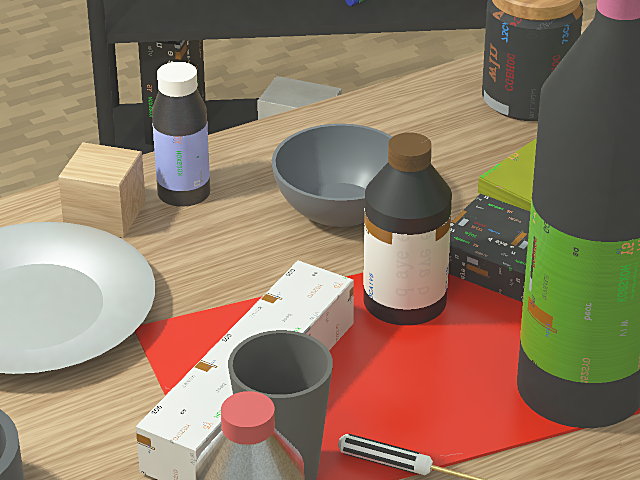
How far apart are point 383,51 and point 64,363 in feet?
6.580

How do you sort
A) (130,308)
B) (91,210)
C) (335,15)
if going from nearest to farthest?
(130,308) < (91,210) < (335,15)

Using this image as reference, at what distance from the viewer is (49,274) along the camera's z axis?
1329mm

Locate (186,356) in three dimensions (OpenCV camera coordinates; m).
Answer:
(-0.094, 0.082, 1.258)

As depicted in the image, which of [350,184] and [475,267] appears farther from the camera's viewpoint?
[350,184]

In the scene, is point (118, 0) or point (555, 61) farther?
point (118, 0)

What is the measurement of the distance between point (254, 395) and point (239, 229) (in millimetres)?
394

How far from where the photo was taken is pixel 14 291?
4.306 ft

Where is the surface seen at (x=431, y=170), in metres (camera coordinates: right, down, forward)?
(0.077, -0.048, 1.237)

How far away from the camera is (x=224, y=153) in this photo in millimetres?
1472

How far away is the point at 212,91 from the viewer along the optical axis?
3.062 meters

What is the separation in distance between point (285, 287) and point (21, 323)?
0.194 meters

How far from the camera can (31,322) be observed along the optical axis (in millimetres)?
1283

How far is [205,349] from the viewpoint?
1264mm

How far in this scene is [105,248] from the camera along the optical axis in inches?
52.78

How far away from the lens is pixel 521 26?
4.768 ft

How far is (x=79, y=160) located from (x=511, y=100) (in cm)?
37.1
